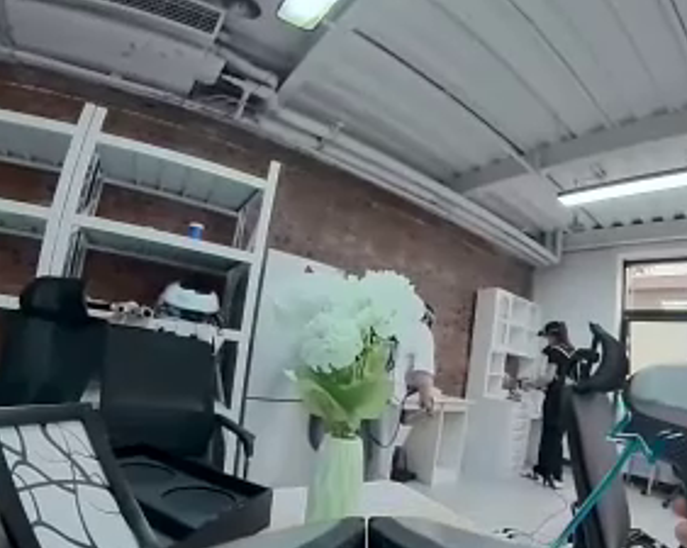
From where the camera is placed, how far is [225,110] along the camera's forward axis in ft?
8.109

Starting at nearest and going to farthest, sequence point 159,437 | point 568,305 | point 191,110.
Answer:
point 159,437 < point 191,110 < point 568,305

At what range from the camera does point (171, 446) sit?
1.300 metres

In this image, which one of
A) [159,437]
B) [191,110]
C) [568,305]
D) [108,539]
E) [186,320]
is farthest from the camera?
[568,305]

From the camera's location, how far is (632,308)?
3549mm

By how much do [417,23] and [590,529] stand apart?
2.419 meters

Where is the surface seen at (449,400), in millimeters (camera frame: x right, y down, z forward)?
(872, 1026, 2803)

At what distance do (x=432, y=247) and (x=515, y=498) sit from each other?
2.399 metres

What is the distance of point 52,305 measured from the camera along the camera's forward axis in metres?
1.172

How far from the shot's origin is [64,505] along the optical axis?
0.654ft

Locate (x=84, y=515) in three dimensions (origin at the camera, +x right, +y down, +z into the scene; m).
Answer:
(-0.200, 0.171, 0.206)

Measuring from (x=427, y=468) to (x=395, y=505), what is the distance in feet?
8.397

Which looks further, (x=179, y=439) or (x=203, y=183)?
(x=203, y=183)

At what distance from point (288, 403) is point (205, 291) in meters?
0.759

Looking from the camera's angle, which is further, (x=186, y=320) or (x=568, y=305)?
(x=568, y=305)

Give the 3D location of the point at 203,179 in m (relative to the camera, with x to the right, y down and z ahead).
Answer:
(-0.773, -0.541, 2.003)

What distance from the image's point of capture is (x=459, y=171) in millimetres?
3494

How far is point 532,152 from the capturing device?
2865 mm

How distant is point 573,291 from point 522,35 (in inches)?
126.45

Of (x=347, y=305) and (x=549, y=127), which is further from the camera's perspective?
(x=549, y=127)

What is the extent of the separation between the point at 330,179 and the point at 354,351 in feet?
9.466

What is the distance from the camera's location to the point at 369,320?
0.888ft

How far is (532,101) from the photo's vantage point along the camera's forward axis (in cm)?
233.1
